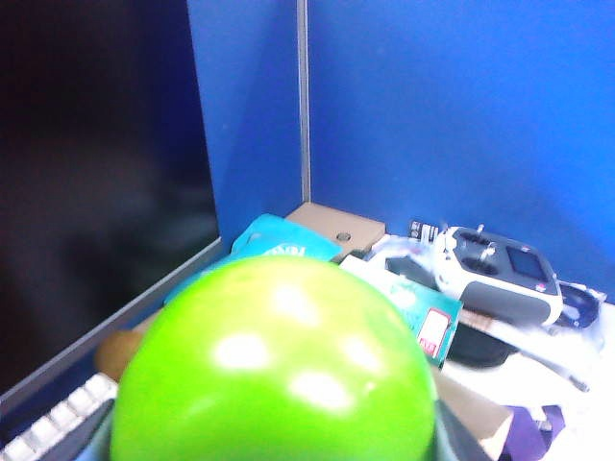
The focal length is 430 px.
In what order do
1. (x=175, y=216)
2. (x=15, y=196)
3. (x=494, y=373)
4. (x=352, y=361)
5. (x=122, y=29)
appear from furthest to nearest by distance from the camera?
(x=494, y=373), (x=175, y=216), (x=122, y=29), (x=15, y=196), (x=352, y=361)

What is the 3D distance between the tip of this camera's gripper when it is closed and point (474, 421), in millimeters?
109

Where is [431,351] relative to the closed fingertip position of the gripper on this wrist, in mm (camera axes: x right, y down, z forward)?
(125, 81, 341)

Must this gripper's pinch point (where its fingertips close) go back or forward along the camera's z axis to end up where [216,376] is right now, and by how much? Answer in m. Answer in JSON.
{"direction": "back", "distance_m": 0.020}

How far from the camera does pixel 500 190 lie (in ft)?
2.141

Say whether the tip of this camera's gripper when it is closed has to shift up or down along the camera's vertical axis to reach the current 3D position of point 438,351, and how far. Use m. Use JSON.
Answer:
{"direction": "down", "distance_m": 0.082}

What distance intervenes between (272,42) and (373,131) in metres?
0.208

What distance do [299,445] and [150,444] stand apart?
0.026 meters

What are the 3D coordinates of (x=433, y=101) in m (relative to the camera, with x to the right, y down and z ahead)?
(0.174, -0.192, 0.645)

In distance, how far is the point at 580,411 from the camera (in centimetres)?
46.4

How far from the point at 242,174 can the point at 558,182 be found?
453mm

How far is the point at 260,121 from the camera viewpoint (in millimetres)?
677

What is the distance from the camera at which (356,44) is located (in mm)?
668

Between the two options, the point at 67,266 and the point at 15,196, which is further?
the point at 67,266

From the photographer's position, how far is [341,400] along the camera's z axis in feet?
0.244

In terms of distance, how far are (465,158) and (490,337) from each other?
0.904 feet

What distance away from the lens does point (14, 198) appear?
0.271 m

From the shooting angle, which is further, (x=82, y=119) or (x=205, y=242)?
(x=205, y=242)

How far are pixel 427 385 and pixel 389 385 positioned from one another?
1.3cm

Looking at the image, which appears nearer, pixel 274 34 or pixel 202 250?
pixel 202 250

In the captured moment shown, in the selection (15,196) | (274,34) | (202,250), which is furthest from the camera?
(274,34)

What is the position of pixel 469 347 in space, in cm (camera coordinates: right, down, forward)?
(17.6, 13.2, 50.1)

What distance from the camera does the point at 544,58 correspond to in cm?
54.6

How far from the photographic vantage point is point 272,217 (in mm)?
741

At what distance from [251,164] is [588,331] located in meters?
0.527

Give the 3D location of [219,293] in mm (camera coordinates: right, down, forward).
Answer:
(-19, 13, 88)

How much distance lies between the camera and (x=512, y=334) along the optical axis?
523 mm
